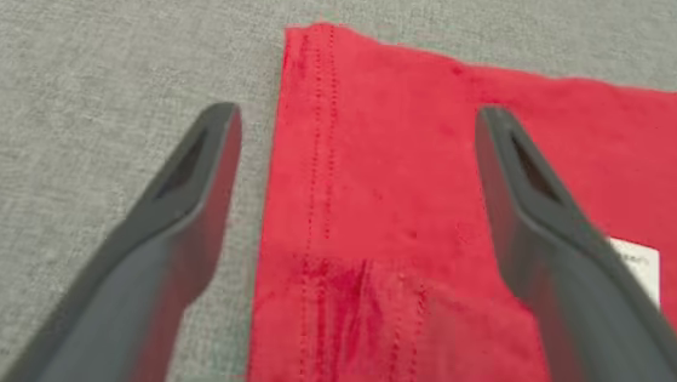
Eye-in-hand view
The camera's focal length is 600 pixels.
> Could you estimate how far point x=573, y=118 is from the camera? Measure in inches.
8.1 in
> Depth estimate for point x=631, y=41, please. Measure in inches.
9.5 in
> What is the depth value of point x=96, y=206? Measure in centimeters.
16.5 cm
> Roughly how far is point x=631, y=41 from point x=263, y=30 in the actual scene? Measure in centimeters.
15.6 cm
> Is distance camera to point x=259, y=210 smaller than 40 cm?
Yes
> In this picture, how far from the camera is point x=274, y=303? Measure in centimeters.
15.4 cm
